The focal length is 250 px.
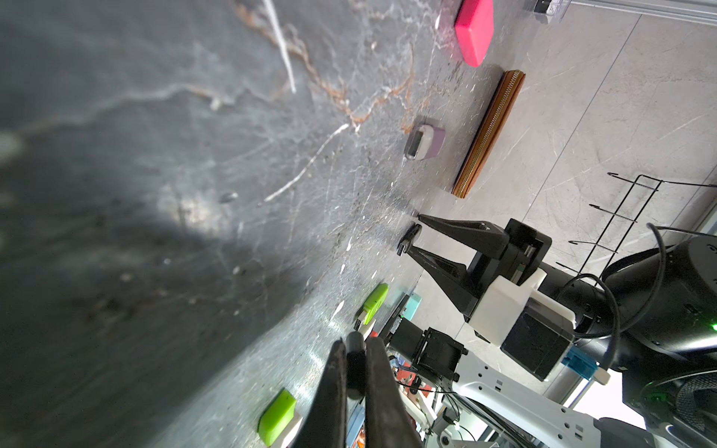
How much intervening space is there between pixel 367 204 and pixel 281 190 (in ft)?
0.19

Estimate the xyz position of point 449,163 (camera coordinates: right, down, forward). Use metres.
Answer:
(0.106, -0.054, 0.286)

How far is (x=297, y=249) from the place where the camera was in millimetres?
80

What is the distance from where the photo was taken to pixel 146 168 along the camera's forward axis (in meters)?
0.04

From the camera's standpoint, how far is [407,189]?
166mm

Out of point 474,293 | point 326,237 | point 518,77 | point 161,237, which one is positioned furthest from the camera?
point 518,77

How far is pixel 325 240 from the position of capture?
9.4 cm

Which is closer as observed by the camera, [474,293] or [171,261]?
[171,261]

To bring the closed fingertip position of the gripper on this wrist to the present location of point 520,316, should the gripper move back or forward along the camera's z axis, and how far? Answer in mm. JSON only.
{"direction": "forward", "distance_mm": 47}

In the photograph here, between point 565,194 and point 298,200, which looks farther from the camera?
point 565,194

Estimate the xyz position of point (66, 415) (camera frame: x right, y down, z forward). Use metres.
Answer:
(-0.047, 0.030, 0.041)

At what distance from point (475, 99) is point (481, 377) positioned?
43.7 cm

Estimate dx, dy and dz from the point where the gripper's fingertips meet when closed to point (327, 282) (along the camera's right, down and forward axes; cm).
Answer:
(-1.4, -2.1, 2.0)

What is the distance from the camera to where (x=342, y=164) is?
8.0 cm

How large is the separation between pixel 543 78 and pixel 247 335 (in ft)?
2.74

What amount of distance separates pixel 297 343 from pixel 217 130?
10.2 centimetres

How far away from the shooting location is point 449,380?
0.46m

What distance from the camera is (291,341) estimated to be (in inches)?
4.30

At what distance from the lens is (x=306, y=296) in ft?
0.33

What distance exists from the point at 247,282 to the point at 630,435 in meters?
0.56

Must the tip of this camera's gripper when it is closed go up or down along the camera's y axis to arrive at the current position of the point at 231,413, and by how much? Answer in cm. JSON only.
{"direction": "down", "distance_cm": 1.7}

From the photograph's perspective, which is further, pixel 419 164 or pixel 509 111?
pixel 509 111

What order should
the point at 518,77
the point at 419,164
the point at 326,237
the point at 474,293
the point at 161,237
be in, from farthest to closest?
the point at 518,77 → the point at 474,293 → the point at 419,164 → the point at 326,237 → the point at 161,237

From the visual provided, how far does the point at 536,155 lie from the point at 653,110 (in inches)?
8.76

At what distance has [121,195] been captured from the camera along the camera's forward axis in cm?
3.4

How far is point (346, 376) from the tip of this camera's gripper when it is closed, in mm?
16

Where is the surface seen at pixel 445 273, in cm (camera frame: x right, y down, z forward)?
(8.3, 5.3, 23.6)
